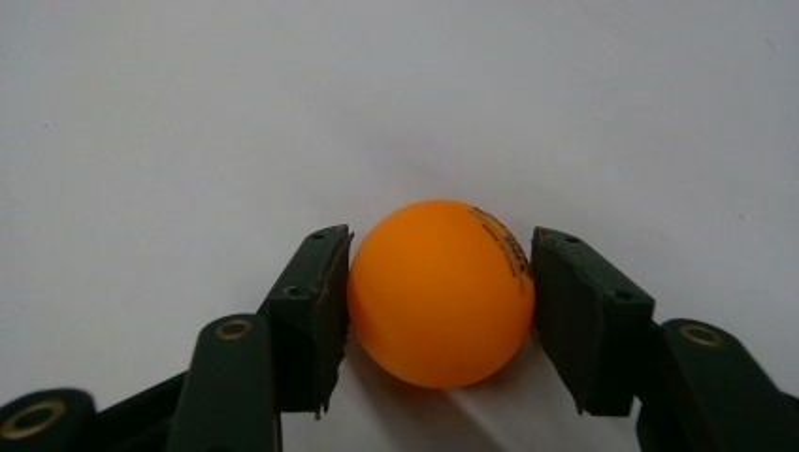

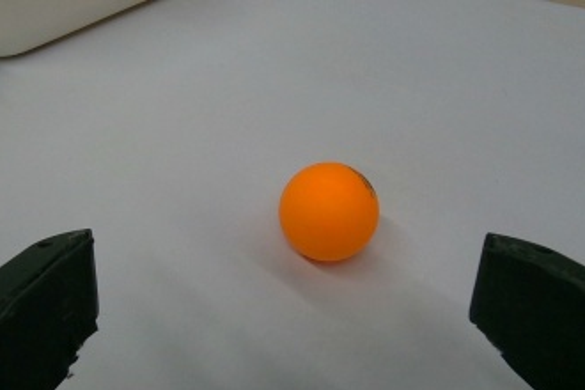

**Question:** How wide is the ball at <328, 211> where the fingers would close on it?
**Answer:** I'd put it at 3.8 centimetres.

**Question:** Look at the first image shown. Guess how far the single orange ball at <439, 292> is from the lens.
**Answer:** I'd estimate 7.0 centimetres.

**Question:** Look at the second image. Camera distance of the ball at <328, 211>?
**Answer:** The depth is 14.4 centimetres.

